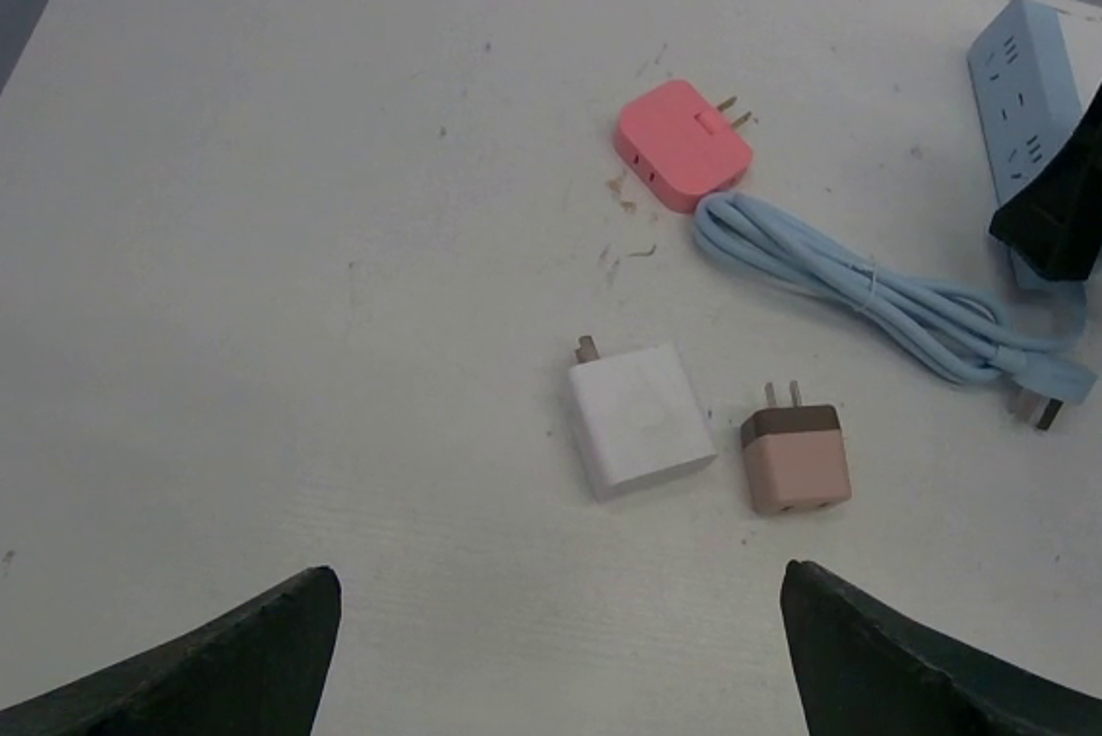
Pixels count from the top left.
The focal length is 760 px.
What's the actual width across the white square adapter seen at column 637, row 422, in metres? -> 0.053 metres
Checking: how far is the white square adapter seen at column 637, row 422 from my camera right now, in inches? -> 12.7 inches
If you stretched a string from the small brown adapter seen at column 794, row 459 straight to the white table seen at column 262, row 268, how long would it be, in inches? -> 10.2 inches
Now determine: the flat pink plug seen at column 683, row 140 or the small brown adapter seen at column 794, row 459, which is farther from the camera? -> the flat pink plug
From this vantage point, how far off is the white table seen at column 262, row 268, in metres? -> 0.349 metres
